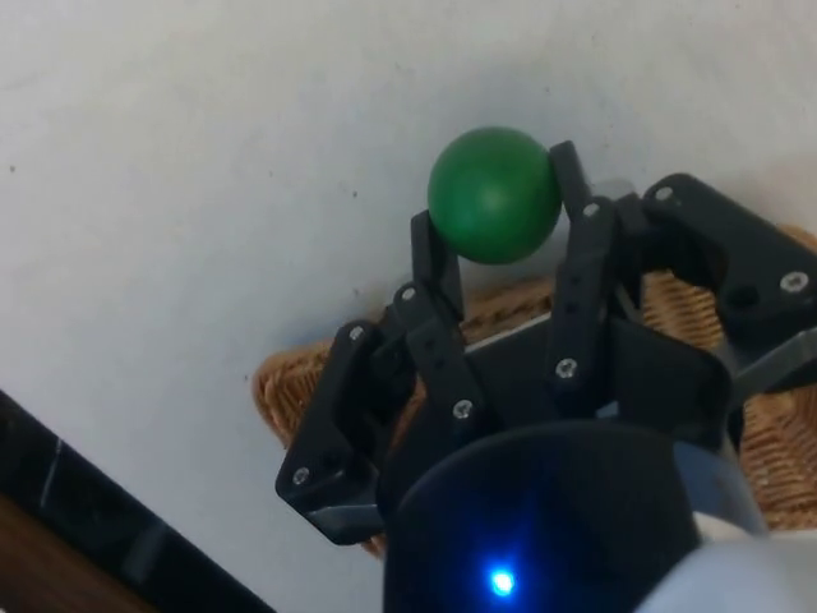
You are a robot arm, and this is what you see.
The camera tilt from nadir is 41 degrees.
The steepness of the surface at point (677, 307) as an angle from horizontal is 3 degrees.
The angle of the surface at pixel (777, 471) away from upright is 23 degrees.
